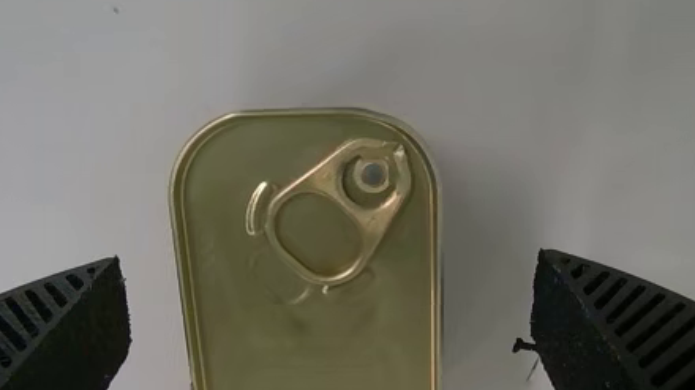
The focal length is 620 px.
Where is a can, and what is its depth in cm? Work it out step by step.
Location: (305, 209)
Edge pixels: (185, 323), (439, 323)
Span in pixels = 439 - 185 = 254 px
True span ≈ 5.8 cm
Distance = focal length * true span / span in pixels = 620 * 5.8 / 254 = 14.2 cm
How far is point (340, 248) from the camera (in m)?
0.137
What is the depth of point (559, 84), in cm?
17.3
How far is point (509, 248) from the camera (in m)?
0.185
